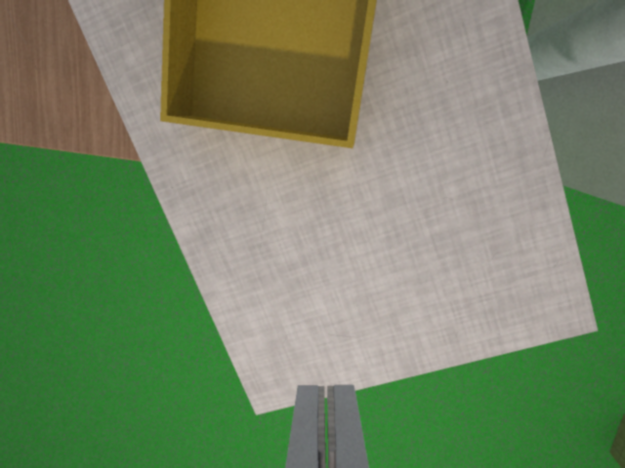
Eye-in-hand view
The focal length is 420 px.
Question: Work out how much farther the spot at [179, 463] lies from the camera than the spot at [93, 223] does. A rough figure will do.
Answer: Roughly 238 mm.

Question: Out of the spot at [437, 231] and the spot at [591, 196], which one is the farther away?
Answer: the spot at [591, 196]

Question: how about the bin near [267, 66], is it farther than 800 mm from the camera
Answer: No

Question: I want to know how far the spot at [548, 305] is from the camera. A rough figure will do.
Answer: I'd estimate 450 mm.

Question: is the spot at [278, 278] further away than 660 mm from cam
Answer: No

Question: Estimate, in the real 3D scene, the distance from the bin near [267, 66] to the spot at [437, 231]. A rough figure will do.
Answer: Just about 241 mm.

